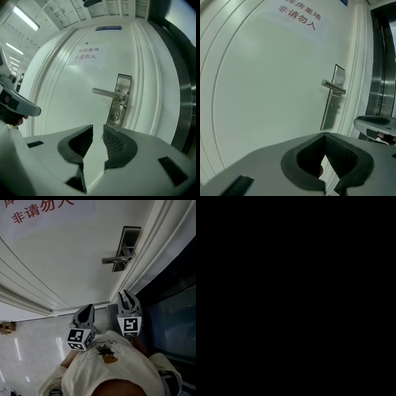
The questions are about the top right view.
Next: the spot at pixel (349, 117) or the handle near (333, 86), which is closer to the camera? Tell me briefly.
Answer: Looks like the handle near (333, 86).
Next: the spot at pixel (294, 103) or the spot at pixel (263, 81), which is closer to the camera? Tell me briefly.
Answer: Looks like the spot at pixel (263, 81).
Next: the spot at pixel (308, 100) or the spot at pixel (363, 136), which is closer to the camera? Tell me briefly.
Answer: Looks like the spot at pixel (308, 100).
Quick check: how far is the handle near (333, 86) from the spot at pixel (263, 81)? Answer in meters. Tell me briefly.
Answer: Looks like 0.239 metres.
What is the depth value of the spot at pixel (382, 38)? Answer in meters. Tell me briefly.
Answer: 0.327 metres, roughly.
Tell me how far into the scene the spot at pixel (301, 134) sits, measured from the camera. Answer in meters. Tell me briefly.
Answer: Close to 0.311 metres.
What is the direct line distance between the spot at pixel (294, 103) and the spot at pixel (301, 134)? Answer in meters. Answer in a sentence.
Answer: It's about 0.135 metres.
Measure how far the spot at pixel (308, 100) and the spot at pixel (363, 136) are from each other. Answer in meters. Tell me briefly.
Answer: Looks like 0.512 metres.
